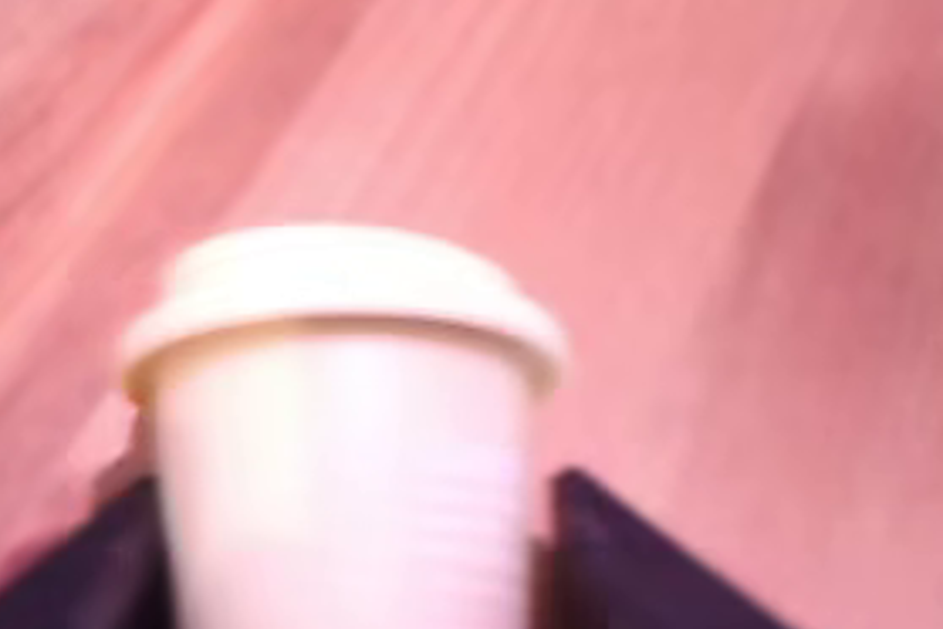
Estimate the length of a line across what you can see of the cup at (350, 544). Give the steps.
True size ≈ 2.6 cm
Edges: (170, 544), (528, 544)
Size in the image = 528 - 170 = 358 px
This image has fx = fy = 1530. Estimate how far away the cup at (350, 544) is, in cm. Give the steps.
Depth = focal length · true size / size in the image = 1530 · 2.6 / 358 = 11.1 cm
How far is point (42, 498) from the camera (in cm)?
13.8
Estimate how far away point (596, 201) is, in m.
0.160
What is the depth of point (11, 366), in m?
0.145
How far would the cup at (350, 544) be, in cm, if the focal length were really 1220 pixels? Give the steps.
Depth = focal length · true size / size in the image = 1220 · 2.6 / 358 = 8.9 cm
